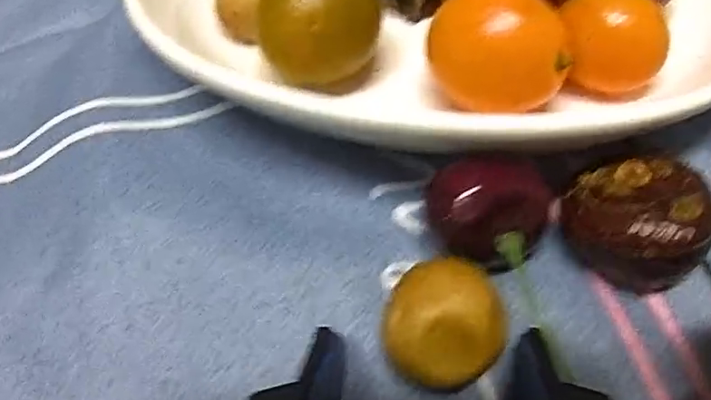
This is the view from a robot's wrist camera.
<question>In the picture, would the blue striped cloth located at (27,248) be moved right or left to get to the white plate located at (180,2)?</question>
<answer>right</answer>
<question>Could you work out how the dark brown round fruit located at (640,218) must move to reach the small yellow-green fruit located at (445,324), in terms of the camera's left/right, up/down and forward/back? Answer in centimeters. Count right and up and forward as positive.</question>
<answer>-4.6, -2.1, -1.5</answer>
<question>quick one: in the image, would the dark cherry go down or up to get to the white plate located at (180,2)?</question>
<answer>up</answer>
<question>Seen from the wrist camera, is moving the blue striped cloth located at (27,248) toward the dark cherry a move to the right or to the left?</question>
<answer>right</answer>
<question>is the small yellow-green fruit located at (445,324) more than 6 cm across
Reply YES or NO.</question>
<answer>NO</answer>
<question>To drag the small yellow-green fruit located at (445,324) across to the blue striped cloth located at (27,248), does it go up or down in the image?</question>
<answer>up</answer>
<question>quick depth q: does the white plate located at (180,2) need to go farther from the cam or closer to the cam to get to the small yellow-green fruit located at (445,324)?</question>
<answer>closer</answer>
